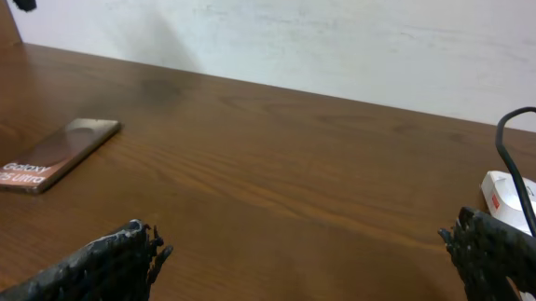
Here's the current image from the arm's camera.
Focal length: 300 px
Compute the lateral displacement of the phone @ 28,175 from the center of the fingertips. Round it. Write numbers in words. Thirty-one centimetres to the left
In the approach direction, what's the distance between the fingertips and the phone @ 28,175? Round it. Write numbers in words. Twenty-two centimetres
